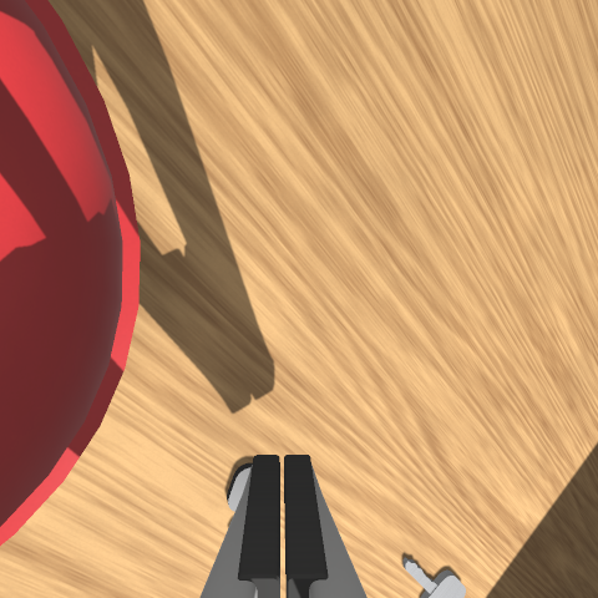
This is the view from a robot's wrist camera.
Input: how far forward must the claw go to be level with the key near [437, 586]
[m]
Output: 0.054 m
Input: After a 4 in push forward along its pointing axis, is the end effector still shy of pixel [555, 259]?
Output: nope
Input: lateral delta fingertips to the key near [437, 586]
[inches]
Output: right: 3.3 in
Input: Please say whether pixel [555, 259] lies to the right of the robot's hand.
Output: yep
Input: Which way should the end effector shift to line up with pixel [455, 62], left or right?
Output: right
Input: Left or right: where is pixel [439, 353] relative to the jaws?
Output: right
